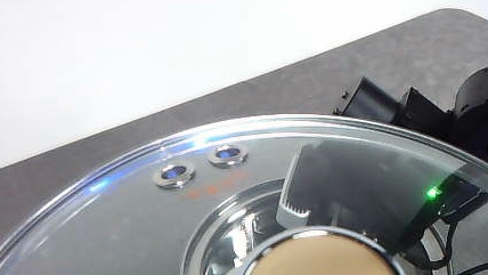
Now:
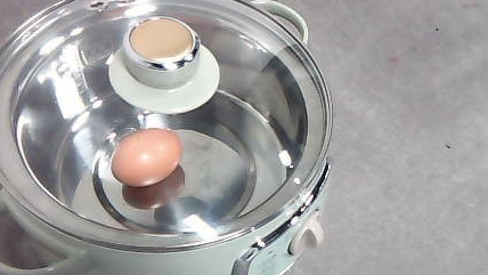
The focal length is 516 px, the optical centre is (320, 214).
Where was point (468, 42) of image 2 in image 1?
out of view
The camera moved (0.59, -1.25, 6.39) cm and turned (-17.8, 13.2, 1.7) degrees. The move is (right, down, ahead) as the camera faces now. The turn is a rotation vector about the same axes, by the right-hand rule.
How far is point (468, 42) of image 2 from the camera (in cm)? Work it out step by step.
In image 1: out of view, so can't triangulate
Estimated depth ≈ 67.6 cm
